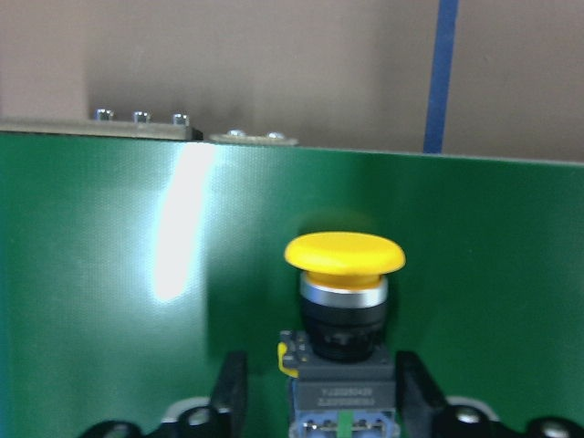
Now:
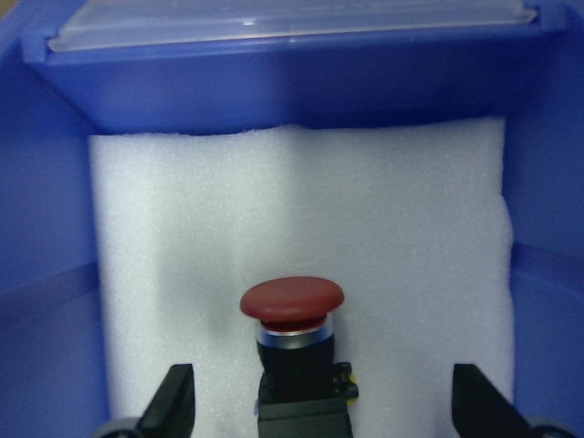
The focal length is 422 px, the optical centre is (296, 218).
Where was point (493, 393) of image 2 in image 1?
on the gripper
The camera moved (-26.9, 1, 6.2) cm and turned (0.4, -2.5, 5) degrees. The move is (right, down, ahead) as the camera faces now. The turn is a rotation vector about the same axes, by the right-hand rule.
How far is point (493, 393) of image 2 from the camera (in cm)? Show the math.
Same point in image 1: it moves with the camera, so can't triangulate
Estimated depth ≈ 11.9 cm
